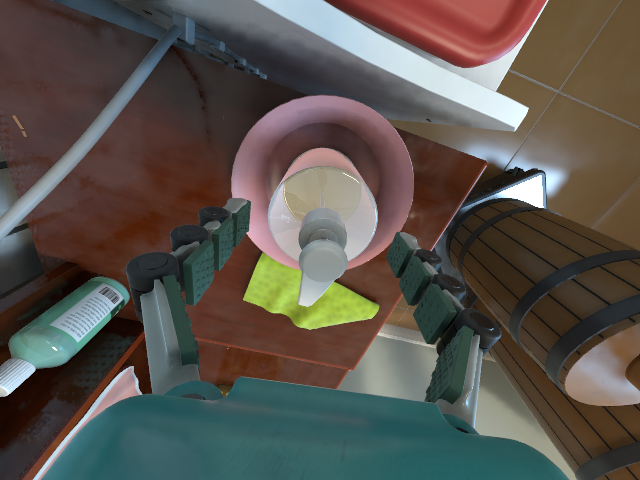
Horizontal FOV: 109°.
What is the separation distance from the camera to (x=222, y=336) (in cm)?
38.3

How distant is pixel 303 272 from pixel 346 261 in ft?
0.078

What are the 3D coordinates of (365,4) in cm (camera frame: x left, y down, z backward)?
(-2.9, -15.1, -14.6)

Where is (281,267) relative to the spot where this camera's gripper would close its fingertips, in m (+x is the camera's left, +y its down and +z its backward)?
(0.052, 0.039, -0.152)

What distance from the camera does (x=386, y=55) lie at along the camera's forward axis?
0.482 ft

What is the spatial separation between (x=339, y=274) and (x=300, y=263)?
22 mm

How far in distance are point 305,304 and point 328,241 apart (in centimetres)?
4.6

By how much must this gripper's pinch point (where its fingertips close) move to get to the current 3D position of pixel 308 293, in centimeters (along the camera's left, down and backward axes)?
(0.8, 3.3, 1.9)

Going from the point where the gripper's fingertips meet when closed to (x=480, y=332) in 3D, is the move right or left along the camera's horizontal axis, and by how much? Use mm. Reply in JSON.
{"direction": "right", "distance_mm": 59}

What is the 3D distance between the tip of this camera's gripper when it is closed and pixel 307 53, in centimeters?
15.2

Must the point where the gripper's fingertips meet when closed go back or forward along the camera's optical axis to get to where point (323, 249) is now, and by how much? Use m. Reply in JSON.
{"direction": "back", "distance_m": 0.035}

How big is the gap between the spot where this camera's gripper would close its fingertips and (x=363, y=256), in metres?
0.103

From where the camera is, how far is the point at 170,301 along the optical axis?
0.224 feet

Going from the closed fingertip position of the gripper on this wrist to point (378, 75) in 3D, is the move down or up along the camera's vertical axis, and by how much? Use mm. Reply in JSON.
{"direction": "up", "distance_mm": 122}

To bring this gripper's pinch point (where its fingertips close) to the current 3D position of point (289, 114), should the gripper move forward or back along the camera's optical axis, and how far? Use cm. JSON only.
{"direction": "forward", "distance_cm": 3.3}

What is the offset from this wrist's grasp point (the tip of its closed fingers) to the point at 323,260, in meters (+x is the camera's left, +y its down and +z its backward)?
(0.000, 0.013, 0.031)

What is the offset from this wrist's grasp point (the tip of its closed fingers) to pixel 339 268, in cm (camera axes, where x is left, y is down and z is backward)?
(-0.9, 1.7, 2.9)

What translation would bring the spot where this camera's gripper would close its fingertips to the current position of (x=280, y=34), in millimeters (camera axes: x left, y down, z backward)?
(29, -138, -7)

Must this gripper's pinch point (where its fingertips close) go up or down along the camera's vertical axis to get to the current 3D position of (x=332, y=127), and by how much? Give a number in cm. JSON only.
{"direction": "up", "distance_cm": 10.8}

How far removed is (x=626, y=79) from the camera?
0.853m
